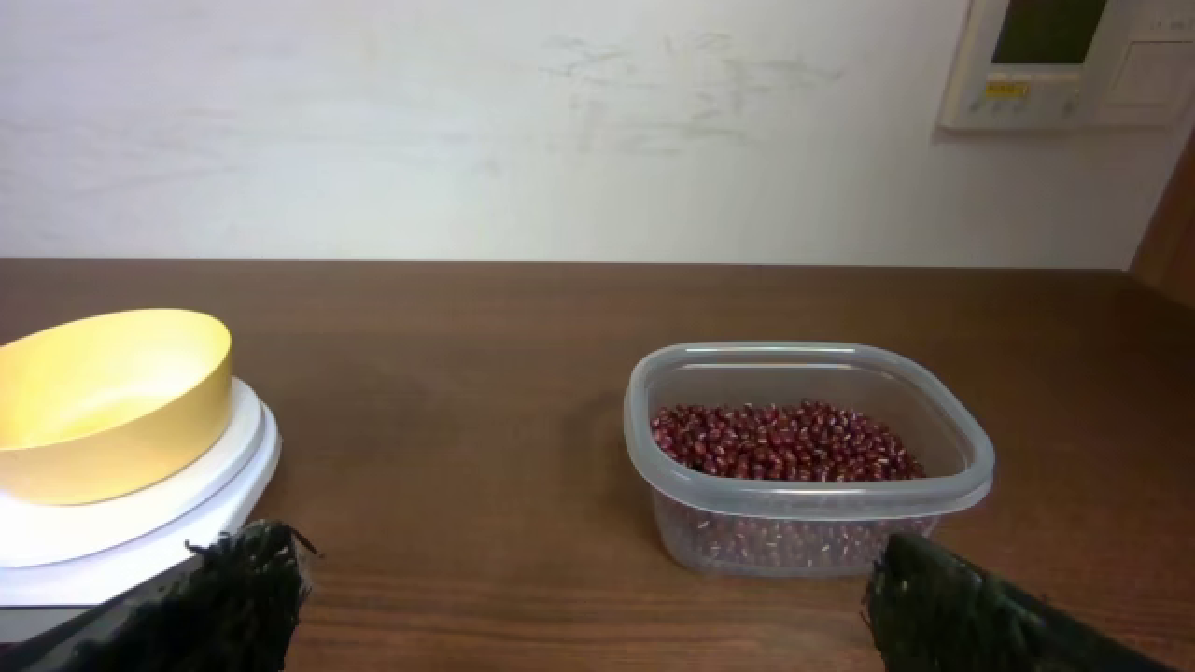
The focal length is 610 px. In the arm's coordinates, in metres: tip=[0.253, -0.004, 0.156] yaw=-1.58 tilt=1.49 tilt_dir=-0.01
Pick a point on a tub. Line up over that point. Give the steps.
Tub: pixel (794, 504)
Spot straight below the gripper: below the image
Offset right in the image ≈ 0.079 m
Offset up in the image ≈ 0.112 m
Image right, in the arm's axes = (cos(yaw), sin(yaw)) = (cos(-1.58), sin(-1.58)) = (-0.009, -1.000)
Image up, in the arm's axes = (-sin(yaw), cos(yaw)) = (1.000, -0.009)
Move = offset right × image right + offset up × image up = 0.079 × (-0.009, -1.000) + 0.112 × (1.000, -0.009) = (0.111, -0.080) m
Goal = tip + move = (0.253, -0.004) + (0.111, -0.080) = (0.364, -0.084) m
Length of the move = √(0.111² + (-0.080)²) = 0.137 m
Lined up before the move (within 0.02 m)? 0.137 ≥ 0.02, so no
